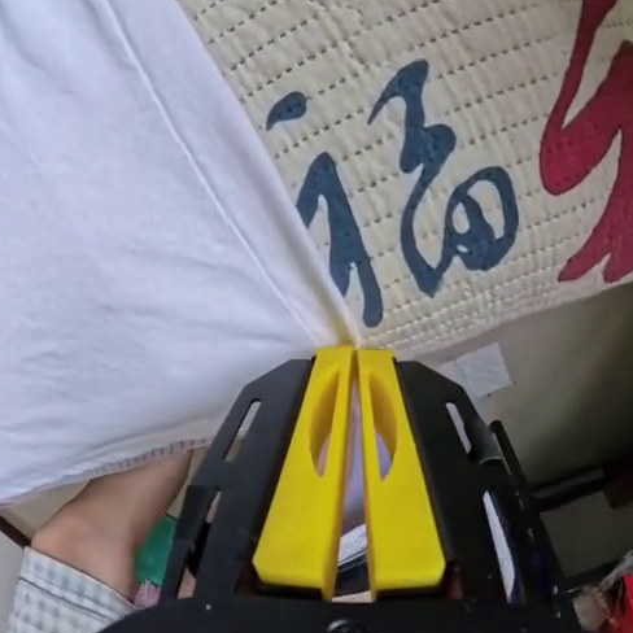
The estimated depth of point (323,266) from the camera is 190 mm.
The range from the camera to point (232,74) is 154 mm.
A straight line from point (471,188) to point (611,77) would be 95 mm long.
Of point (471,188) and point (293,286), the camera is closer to point (471,188).
